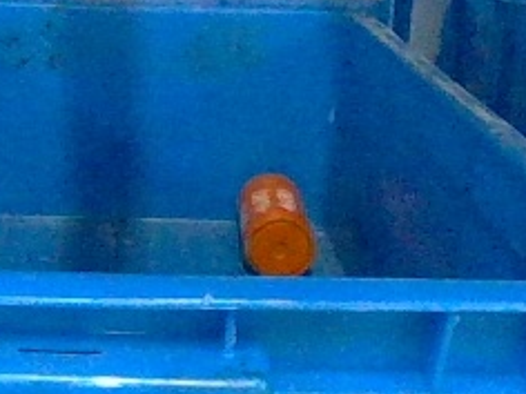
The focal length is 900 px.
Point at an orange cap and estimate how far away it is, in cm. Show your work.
Position in the image: (275, 230)
Edges: (240, 228), (309, 222)
Apparent span = √((309 - 240)² + (228 - 222)²) = 69 px
Physical span ≈ 4.3 cm
Distance from the camera = focal length × physical span / apparent span = 900 × 4.3 / 69 = 56.1 cm
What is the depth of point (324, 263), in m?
0.590
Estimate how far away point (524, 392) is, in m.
0.223
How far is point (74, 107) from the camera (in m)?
0.616
